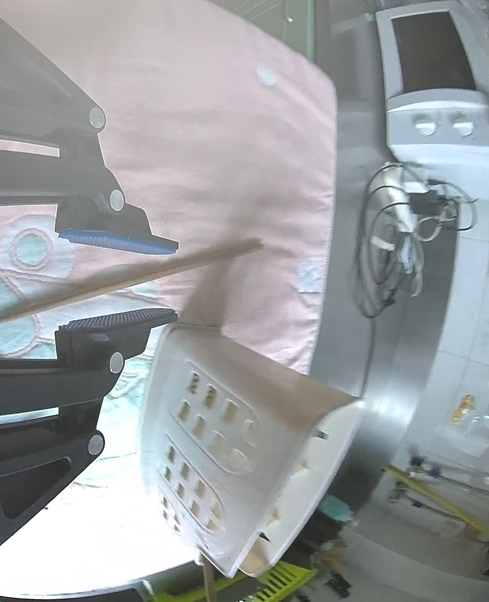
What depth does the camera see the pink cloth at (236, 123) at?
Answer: 7.9in.
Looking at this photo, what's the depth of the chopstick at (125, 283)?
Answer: 7.1in.
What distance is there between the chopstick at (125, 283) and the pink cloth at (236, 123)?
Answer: 6.4in.
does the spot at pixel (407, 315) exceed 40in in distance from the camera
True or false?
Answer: False.
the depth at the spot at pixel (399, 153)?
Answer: 16.2in.
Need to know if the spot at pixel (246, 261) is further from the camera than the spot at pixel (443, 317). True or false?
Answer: False.
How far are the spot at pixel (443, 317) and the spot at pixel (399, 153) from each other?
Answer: 18.7in.
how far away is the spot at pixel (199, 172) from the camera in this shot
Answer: 7.7in.
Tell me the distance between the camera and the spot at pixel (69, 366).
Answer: 2.4in.
